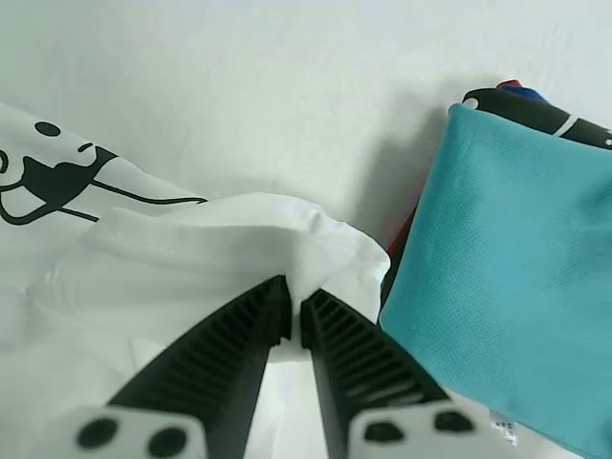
The scene depth at the surface at 595,87 is 11 inches.
Looking through the camera, the surface at 194,107 is about 9 inches away.
The surface at 142,156 has a depth from the camera of 9 inches.
The distance from the camera to the surface at 500,56 comes out to 10 inches.
The surface at 421,136 lies at a distance from the surface at 194,107 of about 5 inches.
Measured from the camera, the surface at 421,136 is 10 inches away.
